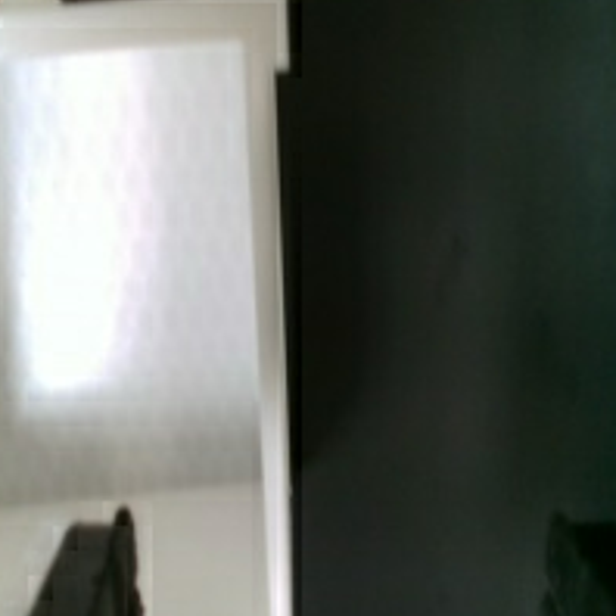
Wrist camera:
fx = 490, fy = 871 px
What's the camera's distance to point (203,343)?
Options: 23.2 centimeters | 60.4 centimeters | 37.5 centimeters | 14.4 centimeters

14.4 centimeters

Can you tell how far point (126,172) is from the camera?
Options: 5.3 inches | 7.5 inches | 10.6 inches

5.3 inches

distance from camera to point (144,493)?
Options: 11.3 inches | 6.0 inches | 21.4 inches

6.0 inches

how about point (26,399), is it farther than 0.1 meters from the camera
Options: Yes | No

Yes

